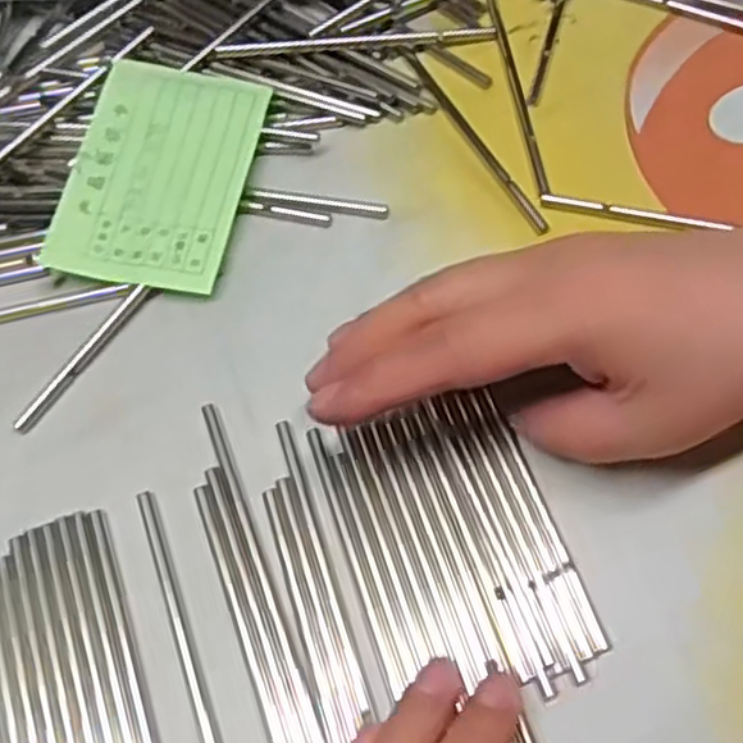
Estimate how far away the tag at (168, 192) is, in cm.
33.7
